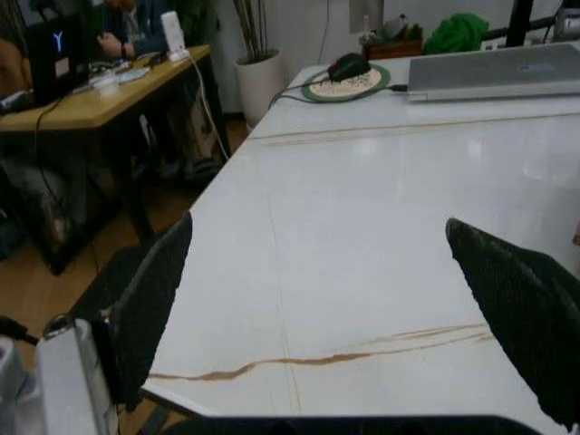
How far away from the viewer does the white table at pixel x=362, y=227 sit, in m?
0.367m
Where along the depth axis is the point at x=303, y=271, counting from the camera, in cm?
33.7cm
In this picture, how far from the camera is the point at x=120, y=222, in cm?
209.8cm
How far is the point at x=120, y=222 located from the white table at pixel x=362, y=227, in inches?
85.3in
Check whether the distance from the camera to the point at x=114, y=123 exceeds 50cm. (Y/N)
Y
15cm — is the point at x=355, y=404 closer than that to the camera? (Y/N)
N
